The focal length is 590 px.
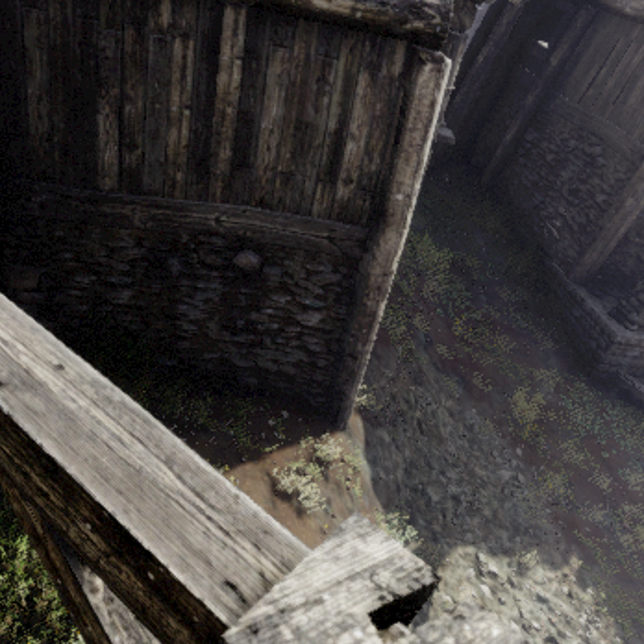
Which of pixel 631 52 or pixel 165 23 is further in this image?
pixel 631 52

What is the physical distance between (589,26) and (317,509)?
15050 millimetres

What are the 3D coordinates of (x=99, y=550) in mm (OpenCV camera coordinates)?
(-377, 384, 951)

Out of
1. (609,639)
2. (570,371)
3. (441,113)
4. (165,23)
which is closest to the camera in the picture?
(165,23)

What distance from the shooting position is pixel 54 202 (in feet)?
21.2

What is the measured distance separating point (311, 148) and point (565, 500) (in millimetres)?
8239

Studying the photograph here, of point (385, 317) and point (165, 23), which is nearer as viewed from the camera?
point (165, 23)

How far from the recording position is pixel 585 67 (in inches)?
635

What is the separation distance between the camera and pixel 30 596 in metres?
5.03

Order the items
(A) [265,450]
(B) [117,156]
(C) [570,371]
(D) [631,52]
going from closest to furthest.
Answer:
(B) [117,156] → (A) [265,450] → (C) [570,371] → (D) [631,52]

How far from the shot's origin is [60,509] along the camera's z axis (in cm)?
99

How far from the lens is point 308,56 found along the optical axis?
6089 millimetres

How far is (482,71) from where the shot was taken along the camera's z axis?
1658 centimetres

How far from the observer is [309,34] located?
5999 mm

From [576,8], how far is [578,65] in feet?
5.54

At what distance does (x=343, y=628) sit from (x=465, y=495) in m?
10.3

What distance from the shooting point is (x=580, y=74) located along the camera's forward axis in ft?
53.3

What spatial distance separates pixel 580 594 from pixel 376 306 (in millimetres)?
6107

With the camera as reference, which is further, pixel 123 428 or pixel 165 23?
pixel 165 23

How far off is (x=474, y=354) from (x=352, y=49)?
27.0 feet

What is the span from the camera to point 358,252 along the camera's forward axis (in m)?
7.37

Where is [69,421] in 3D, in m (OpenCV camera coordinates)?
(-0.45, 0.18, 1.01)

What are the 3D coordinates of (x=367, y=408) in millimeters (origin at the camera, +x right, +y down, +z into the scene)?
(684, 1401, 9615)
